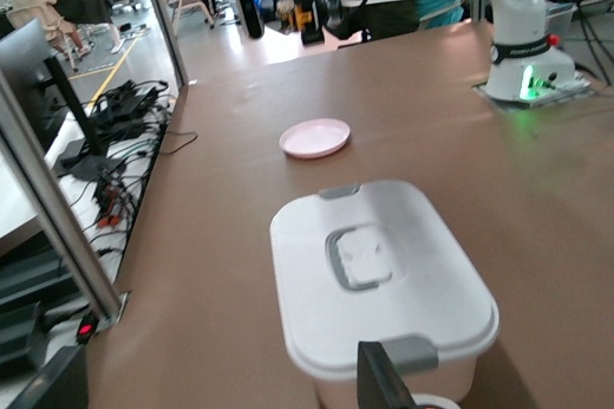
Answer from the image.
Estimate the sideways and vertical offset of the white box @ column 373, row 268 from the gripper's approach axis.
0.162 metres to the right; 0.087 metres down

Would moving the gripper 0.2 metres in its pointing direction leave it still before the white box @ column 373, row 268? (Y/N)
Y

